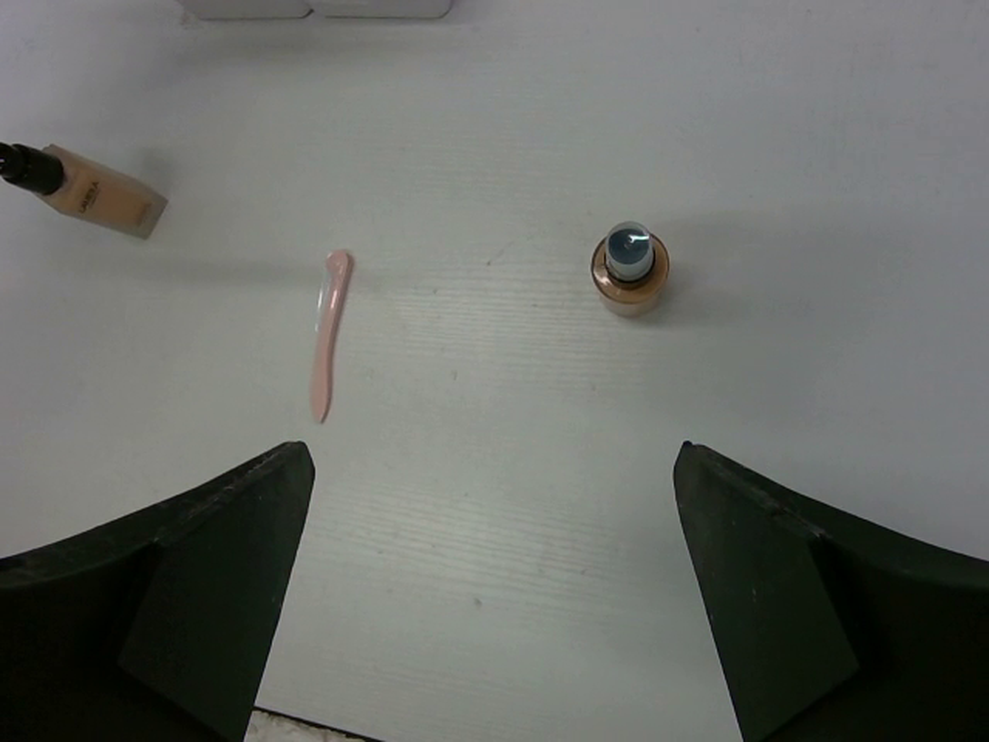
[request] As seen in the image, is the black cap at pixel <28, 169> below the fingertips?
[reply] No.
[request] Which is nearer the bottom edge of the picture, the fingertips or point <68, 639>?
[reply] Point <68, 639>.
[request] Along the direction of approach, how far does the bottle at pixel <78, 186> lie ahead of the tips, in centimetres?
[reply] Approximately 22.1 centimetres.
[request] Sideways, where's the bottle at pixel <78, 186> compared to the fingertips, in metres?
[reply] Left 0.237 metres.
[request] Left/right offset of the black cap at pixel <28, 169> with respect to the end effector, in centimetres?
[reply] Left 25.1 centimetres.
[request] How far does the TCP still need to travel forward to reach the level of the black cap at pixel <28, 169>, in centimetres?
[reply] Approximately 21.1 centimetres.
